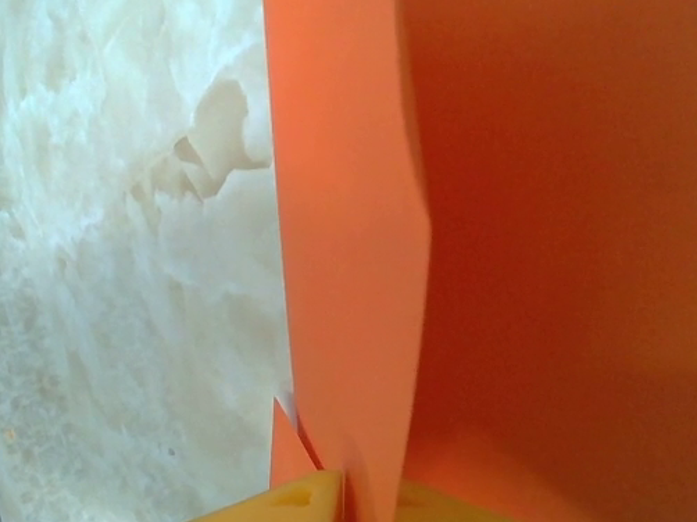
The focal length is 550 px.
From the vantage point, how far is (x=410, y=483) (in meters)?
0.081

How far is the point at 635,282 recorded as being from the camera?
82mm

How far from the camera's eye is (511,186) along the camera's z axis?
0.303 ft

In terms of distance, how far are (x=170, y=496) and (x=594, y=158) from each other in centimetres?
20.8

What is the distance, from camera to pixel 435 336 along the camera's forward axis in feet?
0.353

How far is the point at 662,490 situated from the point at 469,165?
0.062 metres

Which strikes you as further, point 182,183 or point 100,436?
point 100,436

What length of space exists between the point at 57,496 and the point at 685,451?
37.7cm

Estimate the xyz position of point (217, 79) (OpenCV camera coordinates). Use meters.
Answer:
(-0.035, -0.048, 0.147)

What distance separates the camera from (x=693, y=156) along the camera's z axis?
0.075 m

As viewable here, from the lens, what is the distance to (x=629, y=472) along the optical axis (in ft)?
0.285

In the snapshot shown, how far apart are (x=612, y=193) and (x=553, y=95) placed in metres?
0.018

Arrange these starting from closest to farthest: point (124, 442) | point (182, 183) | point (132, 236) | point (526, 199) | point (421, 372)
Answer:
point (526, 199)
point (421, 372)
point (182, 183)
point (132, 236)
point (124, 442)

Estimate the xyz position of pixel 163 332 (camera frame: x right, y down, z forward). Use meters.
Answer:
(-0.067, 0.026, 0.196)

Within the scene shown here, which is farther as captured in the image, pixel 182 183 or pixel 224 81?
pixel 182 183

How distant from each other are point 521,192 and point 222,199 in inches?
3.56

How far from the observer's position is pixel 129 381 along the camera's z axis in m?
0.226

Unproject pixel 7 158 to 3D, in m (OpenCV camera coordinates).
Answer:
(-0.177, -0.053, 0.284)

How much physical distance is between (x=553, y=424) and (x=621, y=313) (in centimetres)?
2.4

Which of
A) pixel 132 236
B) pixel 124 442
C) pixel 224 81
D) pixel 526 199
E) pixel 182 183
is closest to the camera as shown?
pixel 526 199

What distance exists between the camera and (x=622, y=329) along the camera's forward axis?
0.084 m

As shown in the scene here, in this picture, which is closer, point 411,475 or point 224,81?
point 411,475

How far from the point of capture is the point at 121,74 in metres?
0.183
